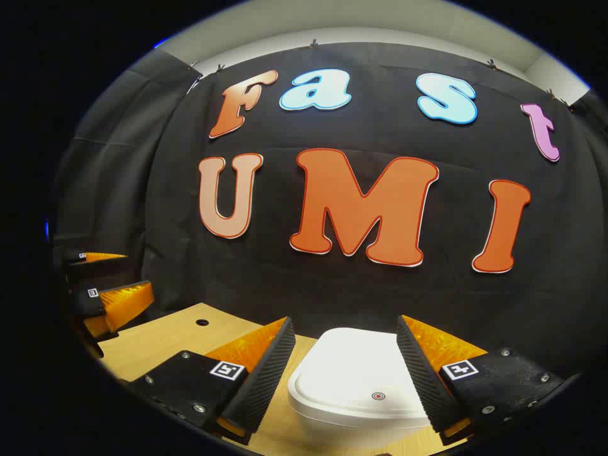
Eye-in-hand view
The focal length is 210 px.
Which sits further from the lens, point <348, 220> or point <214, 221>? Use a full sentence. Of point <214, 221> and point <348, 220>, the one with the larger depth is point <214, 221>.
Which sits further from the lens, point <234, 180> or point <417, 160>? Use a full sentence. Of point <417, 160> and point <234, 180>, the one with the larger depth is point <234, 180>.
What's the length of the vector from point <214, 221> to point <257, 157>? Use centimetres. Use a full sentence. The Euclidean distance from point <214, 221> to point <257, 157> measures 29.0 cm.
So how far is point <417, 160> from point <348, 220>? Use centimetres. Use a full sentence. The segment joining point <417, 160> and point <348, 220> has a length of 24.2 cm.
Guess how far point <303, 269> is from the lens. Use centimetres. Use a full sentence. Relative to the camera, point <303, 269> sits at a depth of 56.9 cm.
